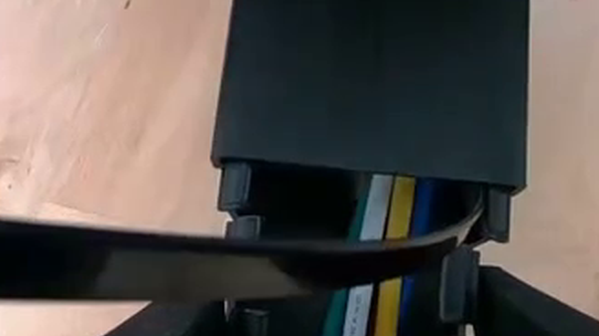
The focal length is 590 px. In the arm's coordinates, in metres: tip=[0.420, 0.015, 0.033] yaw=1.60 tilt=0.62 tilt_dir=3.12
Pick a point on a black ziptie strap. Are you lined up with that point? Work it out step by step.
Black ziptie strap: pixel (44, 251)
Going straight down, the gripper lands at: (357, 301)
Error right in the image ≈ -0.031 m
Error up in the image ≈ -0.003 m
Image right, in the arm's axes = (cos(yaw), sin(yaw)) = (cos(1.60), sin(1.60)) = (-0.029, 1.000)
Image up, in the arm's axes = (-sin(yaw), cos(yaw)) = (-1.000, -0.029)
Move = error right × image right + error up × image up = -0.031 × (-0.029, 1.000) + (-0.003) × (-1.000, -0.029) = (0.004, -0.031) m
Goal = tip + move = (0.420, 0.015) + (0.004, -0.031) = (0.424, -0.016) m
Length of the move = √(0.004² + (-0.031)²) = 0.031 m
Lined up (within 0.02 m)? 0.031 ≥ 0.02, so no
